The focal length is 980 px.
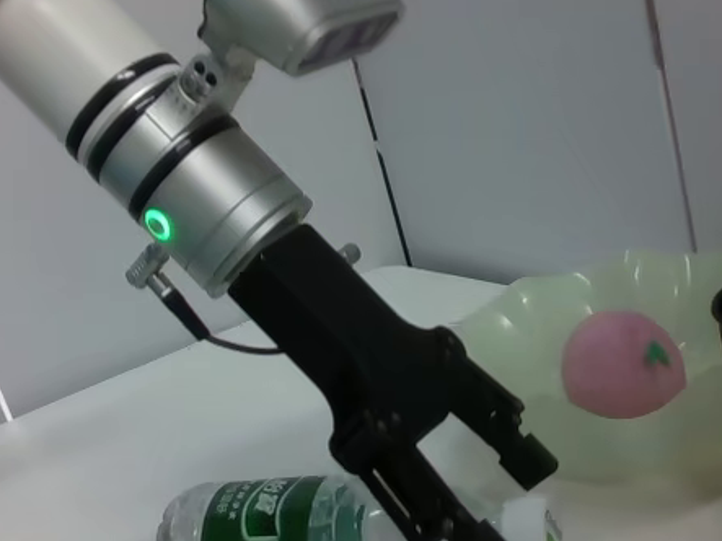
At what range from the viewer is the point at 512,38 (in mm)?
708

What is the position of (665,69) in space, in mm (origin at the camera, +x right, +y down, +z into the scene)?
(178, -118, 587)

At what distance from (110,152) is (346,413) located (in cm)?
13.0

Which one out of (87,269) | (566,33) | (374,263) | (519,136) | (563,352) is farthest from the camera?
(374,263)

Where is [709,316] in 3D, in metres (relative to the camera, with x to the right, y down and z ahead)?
(0.201, 0.027, 0.572)

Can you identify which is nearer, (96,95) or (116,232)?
(96,95)

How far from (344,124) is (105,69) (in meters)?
0.583

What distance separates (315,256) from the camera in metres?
0.366

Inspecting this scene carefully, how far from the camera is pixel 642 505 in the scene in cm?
44.9

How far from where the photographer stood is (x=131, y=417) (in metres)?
0.745

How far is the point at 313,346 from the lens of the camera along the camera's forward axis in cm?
35.7

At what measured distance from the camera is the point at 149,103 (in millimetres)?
362

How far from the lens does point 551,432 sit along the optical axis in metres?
0.469

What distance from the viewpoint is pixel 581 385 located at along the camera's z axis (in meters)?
0.517

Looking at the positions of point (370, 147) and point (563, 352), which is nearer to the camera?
point (563, 352)

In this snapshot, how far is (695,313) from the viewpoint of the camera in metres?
0.577

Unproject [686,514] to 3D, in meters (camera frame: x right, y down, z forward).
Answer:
(0.143, 0.107, 0.435)

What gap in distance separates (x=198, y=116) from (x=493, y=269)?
1.680ft

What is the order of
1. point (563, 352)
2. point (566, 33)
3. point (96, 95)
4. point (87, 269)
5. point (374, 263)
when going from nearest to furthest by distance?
point (96, 95) → point (563, 352) → point (566, 33) → point (87, 269) → point (374, 263)

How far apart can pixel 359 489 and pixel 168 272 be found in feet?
1.651

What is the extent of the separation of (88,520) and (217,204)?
312 millimetres

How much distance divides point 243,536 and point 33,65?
0.207m

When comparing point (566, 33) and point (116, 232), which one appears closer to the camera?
point (566, 33)
